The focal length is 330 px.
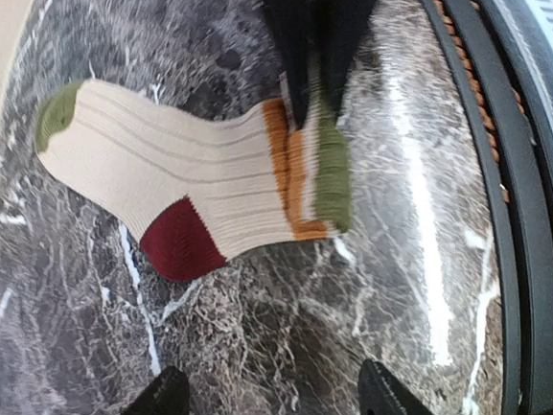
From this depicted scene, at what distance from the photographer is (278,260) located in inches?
6.31

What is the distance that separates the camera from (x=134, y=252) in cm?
17.4

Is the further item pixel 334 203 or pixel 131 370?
pixel 131 370

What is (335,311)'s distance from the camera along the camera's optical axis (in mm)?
151

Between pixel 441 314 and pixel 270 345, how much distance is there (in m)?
0.086

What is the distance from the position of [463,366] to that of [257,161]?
15.2 centimetres

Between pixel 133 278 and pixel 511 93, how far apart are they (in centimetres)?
24.6

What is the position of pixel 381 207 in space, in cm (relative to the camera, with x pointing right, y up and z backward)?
(5.2, 0.0, -15.6)

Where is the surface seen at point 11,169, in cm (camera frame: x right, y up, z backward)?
(-21.6, 3.1, -20.6)

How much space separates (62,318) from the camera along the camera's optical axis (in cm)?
17.5

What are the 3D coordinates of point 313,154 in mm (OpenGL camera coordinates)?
(16, 22, -138)

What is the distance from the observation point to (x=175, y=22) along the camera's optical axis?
20.0 centimetres

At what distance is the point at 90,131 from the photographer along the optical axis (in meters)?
0.195

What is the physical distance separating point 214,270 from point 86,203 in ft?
0.320

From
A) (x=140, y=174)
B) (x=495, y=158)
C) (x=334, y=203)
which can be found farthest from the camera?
(x=140, y=174)

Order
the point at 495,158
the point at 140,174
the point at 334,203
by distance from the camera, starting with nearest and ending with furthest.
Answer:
the point at 334,203 < the point at 495,158 < the point at 140,174

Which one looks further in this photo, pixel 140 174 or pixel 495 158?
pixel 140 174

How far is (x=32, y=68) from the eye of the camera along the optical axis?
22.5cm

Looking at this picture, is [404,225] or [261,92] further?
[261,92]

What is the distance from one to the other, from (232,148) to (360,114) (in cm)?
7.1

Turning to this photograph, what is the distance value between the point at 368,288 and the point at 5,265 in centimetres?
25.7

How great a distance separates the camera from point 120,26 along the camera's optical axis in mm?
210

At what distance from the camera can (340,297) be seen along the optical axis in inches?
5.99
